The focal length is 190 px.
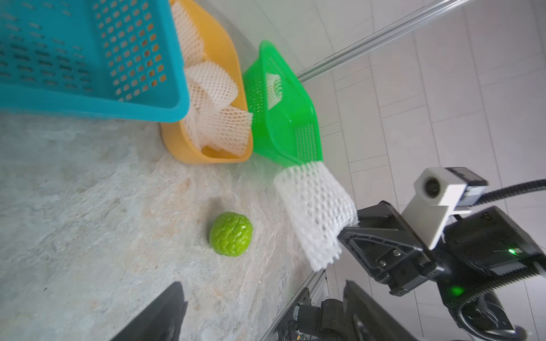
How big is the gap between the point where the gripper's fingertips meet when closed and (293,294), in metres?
0.520

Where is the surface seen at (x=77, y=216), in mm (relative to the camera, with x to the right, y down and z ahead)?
(-193, 35, 195)

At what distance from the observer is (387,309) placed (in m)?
0.672

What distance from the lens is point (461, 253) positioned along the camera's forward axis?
0.733ft

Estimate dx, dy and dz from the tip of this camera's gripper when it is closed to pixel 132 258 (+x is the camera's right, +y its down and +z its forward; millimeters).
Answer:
(-161, 39, 134)

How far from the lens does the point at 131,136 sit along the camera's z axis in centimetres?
25.1

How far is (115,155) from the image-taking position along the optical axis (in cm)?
23.2

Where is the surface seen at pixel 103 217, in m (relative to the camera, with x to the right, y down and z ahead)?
(-0.181, 0.040, 0.212)

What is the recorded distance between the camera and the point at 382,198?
67.8 cm

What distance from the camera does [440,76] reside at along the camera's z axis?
0.583m

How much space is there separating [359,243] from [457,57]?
691 mm

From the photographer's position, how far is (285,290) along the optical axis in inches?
20.16

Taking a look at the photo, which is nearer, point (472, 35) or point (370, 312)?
point (370, 312)

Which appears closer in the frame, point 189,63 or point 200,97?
point 200,97

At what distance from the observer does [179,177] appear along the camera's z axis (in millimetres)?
301

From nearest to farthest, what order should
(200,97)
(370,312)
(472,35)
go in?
(370,312) < (200,97) < (472,35)

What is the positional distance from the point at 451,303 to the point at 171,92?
412 mm

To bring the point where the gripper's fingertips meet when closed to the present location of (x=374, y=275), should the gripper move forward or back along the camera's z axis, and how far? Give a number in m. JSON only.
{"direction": "forward", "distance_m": 0.148}

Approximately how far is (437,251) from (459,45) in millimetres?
655

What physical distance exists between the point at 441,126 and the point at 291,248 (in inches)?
22.87

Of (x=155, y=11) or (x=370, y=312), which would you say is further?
(x=155, y=11)

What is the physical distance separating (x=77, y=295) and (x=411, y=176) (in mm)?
812

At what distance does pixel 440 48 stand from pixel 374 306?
0.819 metres

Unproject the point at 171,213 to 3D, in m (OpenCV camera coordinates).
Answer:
(-0.137, 0.048, 0.280)

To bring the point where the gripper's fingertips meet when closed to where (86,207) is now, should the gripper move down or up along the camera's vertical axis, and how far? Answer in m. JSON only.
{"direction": "up", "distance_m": 0.023}

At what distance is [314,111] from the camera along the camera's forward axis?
69.2 centimetres

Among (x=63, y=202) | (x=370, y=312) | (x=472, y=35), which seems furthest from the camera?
(x=472, y=35)
